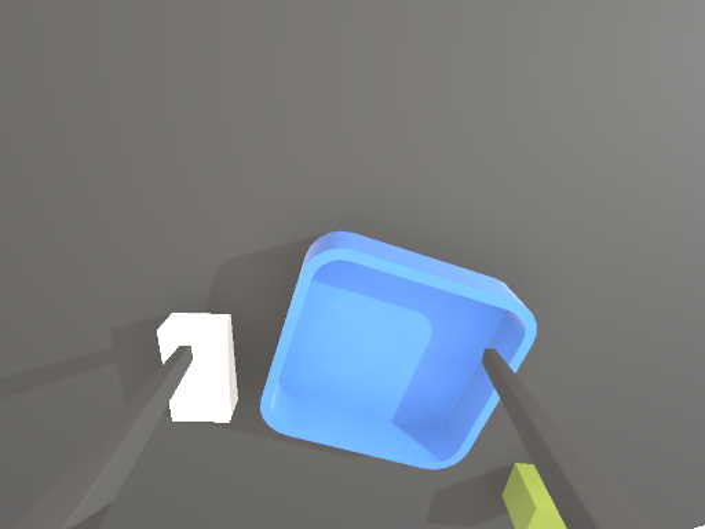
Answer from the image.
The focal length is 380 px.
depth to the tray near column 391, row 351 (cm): 25
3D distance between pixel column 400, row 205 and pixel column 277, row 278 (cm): 9
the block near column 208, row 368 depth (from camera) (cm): 23
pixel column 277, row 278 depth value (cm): 23
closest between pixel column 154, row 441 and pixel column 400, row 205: pixel column 400, row 205
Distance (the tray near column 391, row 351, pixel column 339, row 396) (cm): 5
